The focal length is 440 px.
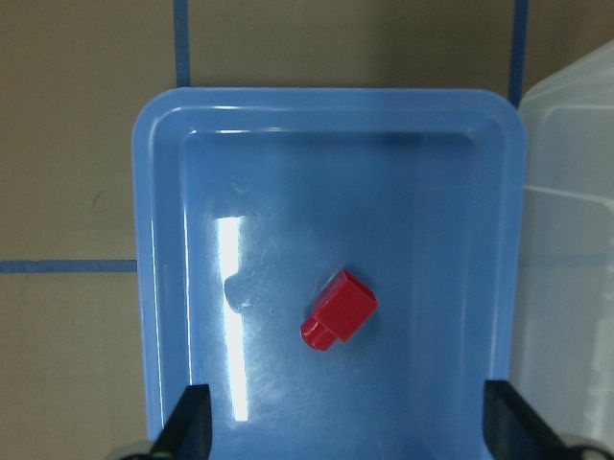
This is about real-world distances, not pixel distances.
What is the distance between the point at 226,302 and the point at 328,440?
14.0 cm

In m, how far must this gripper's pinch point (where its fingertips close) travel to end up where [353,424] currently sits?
0.219

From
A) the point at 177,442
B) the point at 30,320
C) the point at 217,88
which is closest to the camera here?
the point at 177,442

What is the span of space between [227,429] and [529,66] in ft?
1.172

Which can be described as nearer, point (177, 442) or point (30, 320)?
point (177, 442)

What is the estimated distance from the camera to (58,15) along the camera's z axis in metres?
0.308

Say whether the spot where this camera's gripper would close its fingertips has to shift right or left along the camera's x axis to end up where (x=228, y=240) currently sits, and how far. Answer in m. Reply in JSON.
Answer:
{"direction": "left", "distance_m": 0.073}

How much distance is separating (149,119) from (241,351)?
18.3 centimetres

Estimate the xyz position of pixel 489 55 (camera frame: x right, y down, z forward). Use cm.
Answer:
(12.8, -12.6, 31.6)

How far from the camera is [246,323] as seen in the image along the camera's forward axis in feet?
1.122

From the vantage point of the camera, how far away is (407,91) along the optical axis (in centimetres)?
29.4

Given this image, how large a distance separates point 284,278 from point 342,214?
66mm

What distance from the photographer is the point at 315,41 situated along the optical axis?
0.313m

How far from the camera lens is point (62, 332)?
342mm

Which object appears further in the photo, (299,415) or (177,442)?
(299,415)

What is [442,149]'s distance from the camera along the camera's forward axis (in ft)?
1.063

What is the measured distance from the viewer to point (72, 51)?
312 millimetres

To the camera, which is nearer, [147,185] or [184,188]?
[147,185]

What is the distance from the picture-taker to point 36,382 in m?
0.348

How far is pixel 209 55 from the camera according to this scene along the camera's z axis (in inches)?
12.35

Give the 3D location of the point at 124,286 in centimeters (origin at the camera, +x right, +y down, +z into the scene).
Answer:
(-14.0, 4.1, 33.7)

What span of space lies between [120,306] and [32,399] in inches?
4.23

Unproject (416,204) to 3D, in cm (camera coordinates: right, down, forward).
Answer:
(8.0, -2.0, 33.0)

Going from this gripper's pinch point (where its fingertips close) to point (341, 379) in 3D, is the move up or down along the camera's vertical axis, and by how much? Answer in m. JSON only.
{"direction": "down", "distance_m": 0.059}

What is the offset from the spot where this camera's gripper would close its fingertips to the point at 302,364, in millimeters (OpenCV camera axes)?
(-18, 47, 188)

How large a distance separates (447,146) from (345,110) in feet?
0.270

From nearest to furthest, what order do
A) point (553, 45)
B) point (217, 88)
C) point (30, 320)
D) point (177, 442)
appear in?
point (177, 442) → point (217, 88) → point (553, 45) → point (30, 320)
